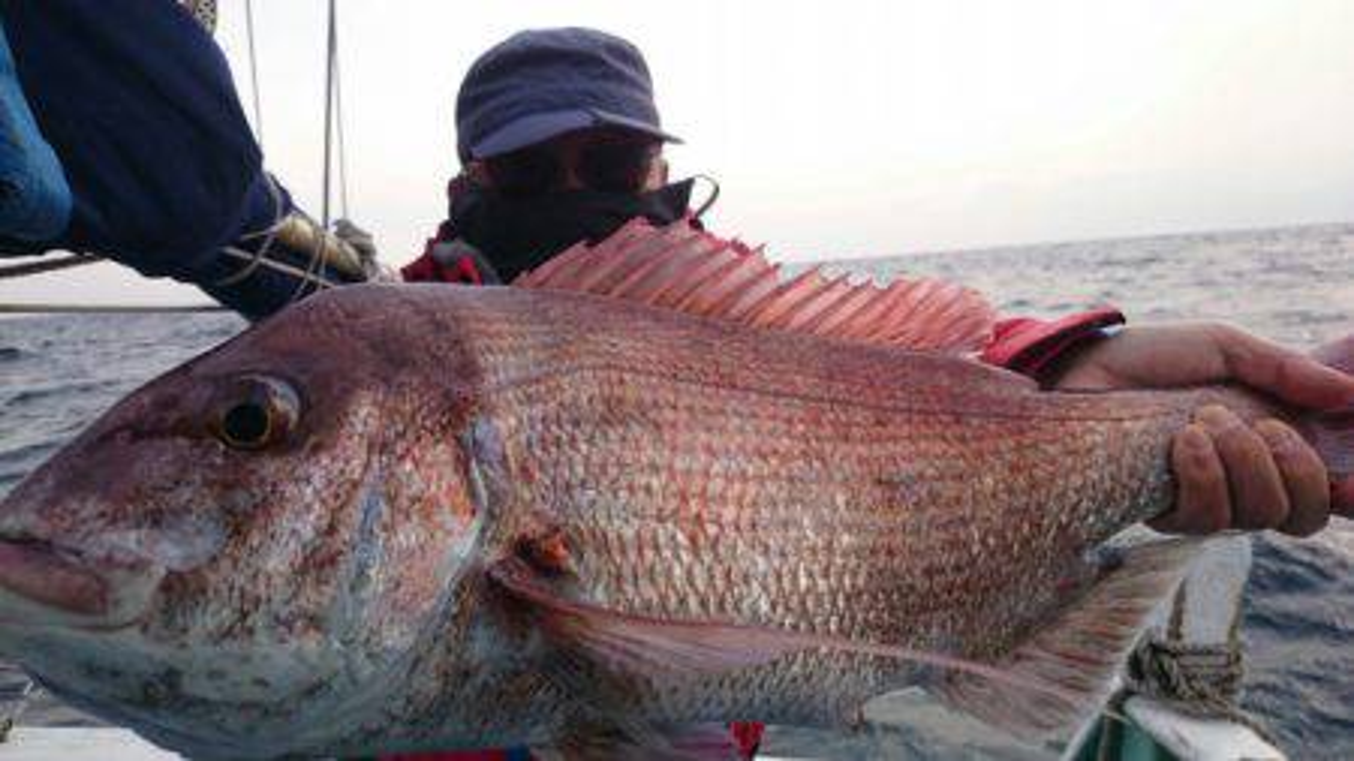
What's the distance to the jacket sleeve @ 1045,341 from the camera position?
A: 476.6 cm B: 217.8 cm C: 99.5 cm D: 1043.1 cm
C
Camera distance of the sunglasses @ 573,163?
A: 114.9 cm B: 25.7 cm C: 12.2 cm D: 54.4 cm
A
Okay, the surface at 1214,603 versus the surface at 482,548: which one's closer to the camera?
A: the surface at 1214,603 B: the surface at 482,548
B
